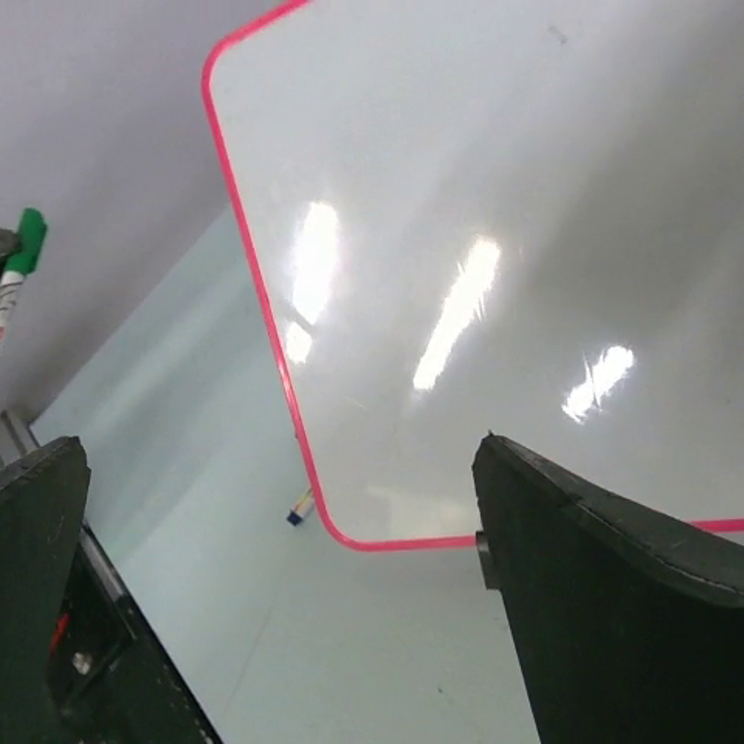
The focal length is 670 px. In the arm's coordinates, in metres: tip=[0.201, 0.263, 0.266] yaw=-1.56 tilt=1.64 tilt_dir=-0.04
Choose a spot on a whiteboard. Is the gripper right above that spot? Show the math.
Whiteboard: at (585, 200)
Spot straight below the gripper: (582, 733)
Gap right in the image ~ 0.092 m
Gap up in the image ~ 0.167 m
Image right, in the arm's axes = (cos(yaw), sin(yaw)) = (cos(-1.56), sin(-1.56)) = (0.011, -1.000)
Image up, in the arm's axes = (-sin(yaw), cos(yaw)) = (1.000, 0.011)
Move = gap right * image right + gap up * image up = 0.092 * (0.011, -1.000) + 0.167 * (1.000, 0.011) = (0.168, -0.090) m
Target = tip + move = (0.201, 0.263) + (0.168, -0.090) = (0.369, 0.173) m
Distance to move = sqrt(0.168**2 + (-0.090)**2) = 0.191 m
Lined up (within 0.02 m)? 0.191 >= 0.02, so no
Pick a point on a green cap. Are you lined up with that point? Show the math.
Green cap: at (33, 228)
Spot straight below the gripper: (582, 733)
Gap right in the image ~ -0.149 m
Gap up in the image ~ 0.203 m
Image right, in the arm's axes = (cos(yaw), sin(yaw)) = (cos(-1.56), sin(-1.56)) = (0.011, -1.000)
Image up, in the arm's axes = (-sin(yaw), cos(yaw)) = (1.000, 0.011)
Move = gap right * image right + gap up * image up = -0.149 * (0.011, -1.000) + 0.203 * (1.000, 0.011) = (0.201, 0.151) m
Target = tip + move = (0.201, 0.263) + (0.201, 0.151) = (0.402, 0.414) m
Distance to move = sqrt(0.201**2 + 0.151**2) = 0.251 m
Lined up (within 0.02 m)? 0.251 >= 0.02, so no
